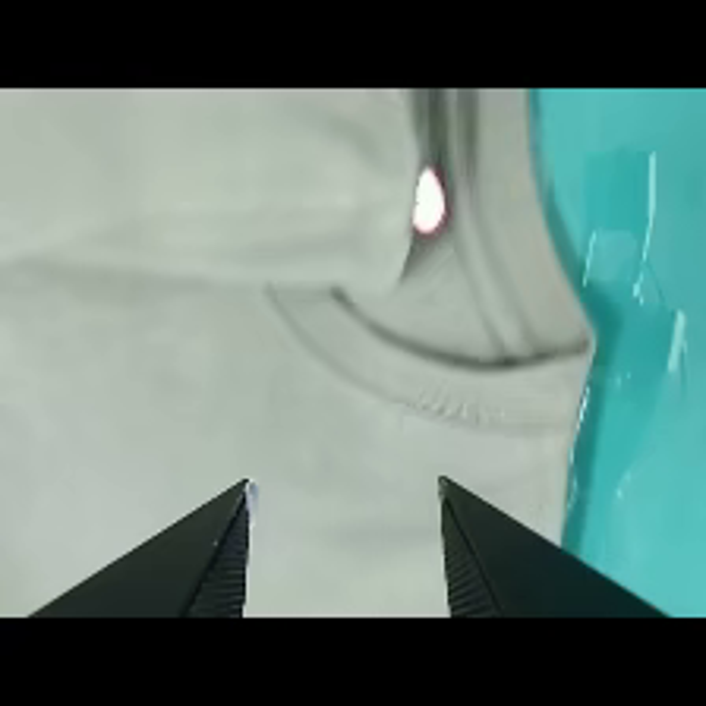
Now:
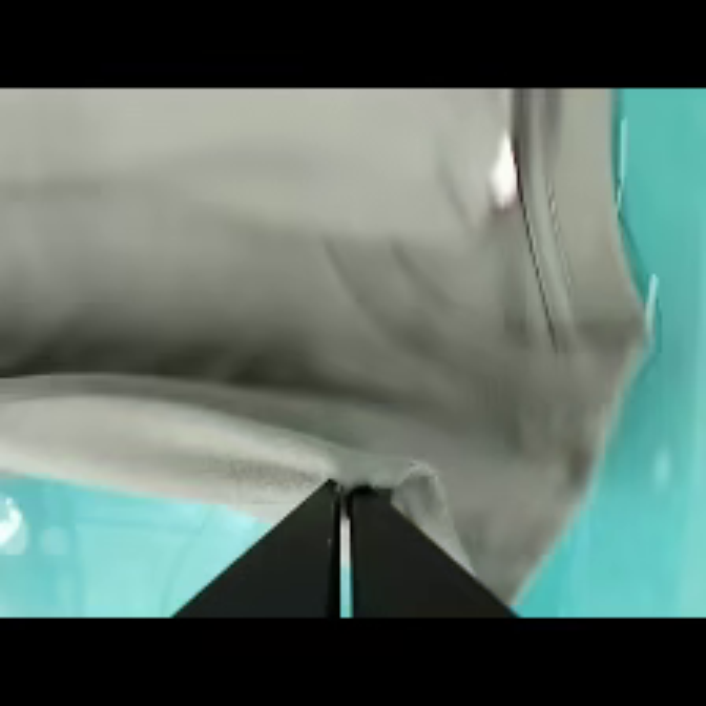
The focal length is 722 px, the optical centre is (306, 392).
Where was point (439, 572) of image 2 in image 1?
on the gripper
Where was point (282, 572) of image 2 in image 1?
on the gripper
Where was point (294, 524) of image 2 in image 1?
on the gripper
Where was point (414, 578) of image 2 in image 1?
on the gripper
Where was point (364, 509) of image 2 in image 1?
on the gripper
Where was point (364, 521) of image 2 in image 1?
on the gripper
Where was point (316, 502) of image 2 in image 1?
on the gripper
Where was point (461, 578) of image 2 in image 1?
on the gripper
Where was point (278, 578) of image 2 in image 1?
on the gripper
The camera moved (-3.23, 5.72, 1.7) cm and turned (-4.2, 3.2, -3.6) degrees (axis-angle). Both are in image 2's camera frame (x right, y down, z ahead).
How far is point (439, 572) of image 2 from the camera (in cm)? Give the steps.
Match in image 1: it moves with the camera, so can't triangulate
Depth by eye ≈ 11.6 cm
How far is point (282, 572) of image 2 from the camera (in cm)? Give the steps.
Match in image 1: it moves with the camera, so can't triangulate
Depth by eye ≈ 11.7 cm
